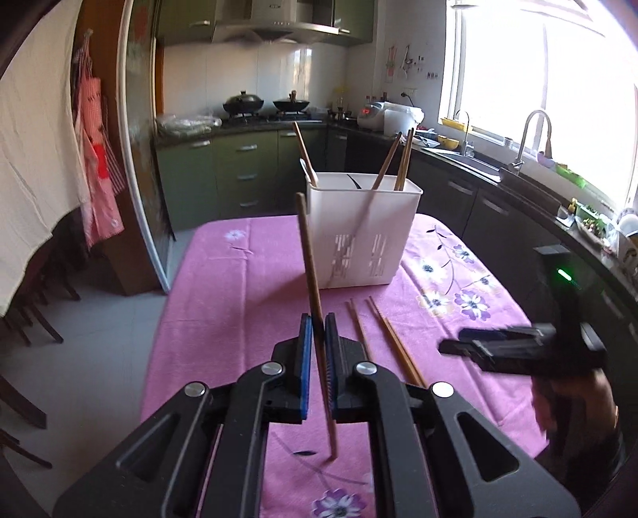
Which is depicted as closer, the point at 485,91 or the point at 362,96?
the point at 485,91

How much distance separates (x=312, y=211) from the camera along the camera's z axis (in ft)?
0.93

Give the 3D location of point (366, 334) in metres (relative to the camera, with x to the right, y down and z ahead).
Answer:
(0.064, 0.094, 0.302)

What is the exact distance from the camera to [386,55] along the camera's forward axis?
1489mm

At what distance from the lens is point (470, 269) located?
0.42m

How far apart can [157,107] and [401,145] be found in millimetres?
1841

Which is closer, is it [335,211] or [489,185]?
[335,211]

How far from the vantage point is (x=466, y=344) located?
194 millimetres

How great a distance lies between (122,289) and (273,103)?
6.216 ft

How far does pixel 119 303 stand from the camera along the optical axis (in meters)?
1.15

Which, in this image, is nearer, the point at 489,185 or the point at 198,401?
the point at 198,401

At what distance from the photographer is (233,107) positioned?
1500 mm

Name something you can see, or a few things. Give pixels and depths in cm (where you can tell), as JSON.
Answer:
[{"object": "sink", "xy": [530, 191]}, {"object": "white slotted utensil holder", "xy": [361, 235], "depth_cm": 30.9}, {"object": "brown wooden chopstick", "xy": [309, 255]}, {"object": "round table", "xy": [223, 303], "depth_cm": 33.0}]

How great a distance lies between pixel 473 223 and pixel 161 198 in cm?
192.1

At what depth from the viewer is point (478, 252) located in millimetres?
855

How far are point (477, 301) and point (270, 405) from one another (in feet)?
1.34

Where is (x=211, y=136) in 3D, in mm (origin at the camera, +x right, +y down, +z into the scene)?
(-705, -844, 1392)

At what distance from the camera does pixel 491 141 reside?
1067 millimetres
